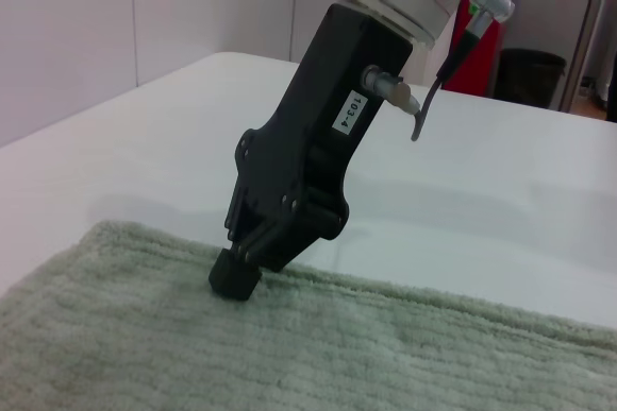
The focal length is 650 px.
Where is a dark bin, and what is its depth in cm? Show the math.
Position in the image: (529, 75)
Endpoints: (496, 70), (558, 82)
Size in the image = √((558 − 496)² + (82 − 70)²) = 63 px
Actual size ≈ 23.9 cm
Distance from the camera = focal length × actual size ÷ size in the image = 650 × 23.9 ÷ 63 = 246.6 cm
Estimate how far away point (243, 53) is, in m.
0.77
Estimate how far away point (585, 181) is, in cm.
49.6
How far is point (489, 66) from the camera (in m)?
2.59
